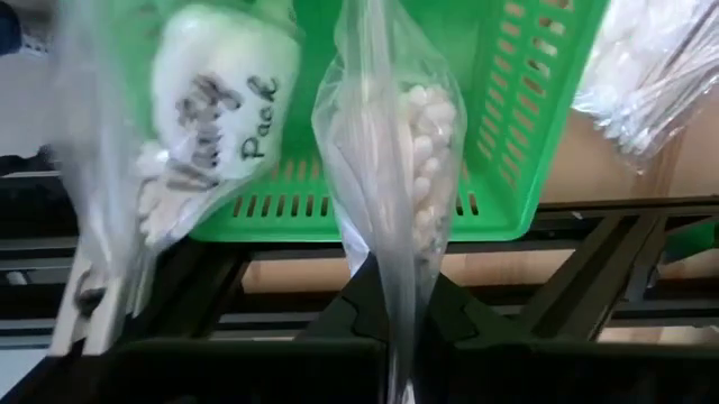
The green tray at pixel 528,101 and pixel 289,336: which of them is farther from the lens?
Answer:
pixel 289,336
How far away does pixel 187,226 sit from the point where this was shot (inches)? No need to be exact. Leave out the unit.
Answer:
5
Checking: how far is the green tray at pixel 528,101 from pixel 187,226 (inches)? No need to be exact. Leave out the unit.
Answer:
5
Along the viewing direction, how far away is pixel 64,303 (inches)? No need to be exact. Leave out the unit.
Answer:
5
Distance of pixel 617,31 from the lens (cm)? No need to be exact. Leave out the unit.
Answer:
15
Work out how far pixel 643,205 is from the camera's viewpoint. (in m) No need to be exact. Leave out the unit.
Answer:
0.20
